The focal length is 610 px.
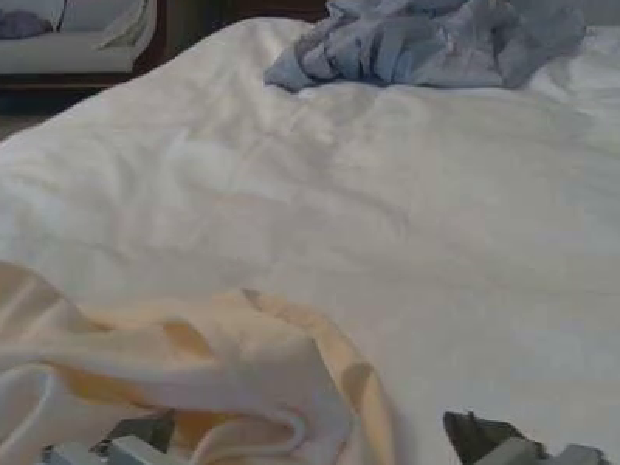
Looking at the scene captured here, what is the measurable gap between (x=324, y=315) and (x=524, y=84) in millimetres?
723

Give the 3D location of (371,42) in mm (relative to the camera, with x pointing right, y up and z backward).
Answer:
(94, 295, -982)

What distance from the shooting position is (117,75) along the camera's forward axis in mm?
3057

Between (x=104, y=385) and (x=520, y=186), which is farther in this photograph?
(x=520, y=186)

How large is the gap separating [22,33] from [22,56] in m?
0.527

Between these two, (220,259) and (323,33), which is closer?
(220,259)

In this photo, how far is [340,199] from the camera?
589mm

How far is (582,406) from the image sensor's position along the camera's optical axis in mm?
323

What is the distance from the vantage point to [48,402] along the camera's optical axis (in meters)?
0.234

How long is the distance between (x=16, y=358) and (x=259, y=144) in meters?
0.474

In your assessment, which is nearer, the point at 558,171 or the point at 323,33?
the point at 558,171

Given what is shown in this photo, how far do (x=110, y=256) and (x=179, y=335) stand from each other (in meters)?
0.259

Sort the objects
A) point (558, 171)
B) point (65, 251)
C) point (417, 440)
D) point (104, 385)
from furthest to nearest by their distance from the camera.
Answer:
1. point (558, 171)
2. point (65, 251)
3. point (417, 440)
4. point (104, 385)

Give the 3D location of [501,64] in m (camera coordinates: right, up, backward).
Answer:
(0.296, 0.260, -0.981)

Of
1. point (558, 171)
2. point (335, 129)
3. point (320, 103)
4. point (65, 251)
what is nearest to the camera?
point (65, 251)

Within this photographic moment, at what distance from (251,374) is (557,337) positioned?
21.6cm

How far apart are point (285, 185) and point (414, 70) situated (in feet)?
1.540

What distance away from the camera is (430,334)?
388mm

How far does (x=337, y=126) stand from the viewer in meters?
0.779

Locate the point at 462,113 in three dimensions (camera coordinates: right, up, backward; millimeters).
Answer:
(190, 147, -785)

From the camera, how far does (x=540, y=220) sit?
1.719ft

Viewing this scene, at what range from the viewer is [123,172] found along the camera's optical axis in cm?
68.4

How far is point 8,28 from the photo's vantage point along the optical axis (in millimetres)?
3593
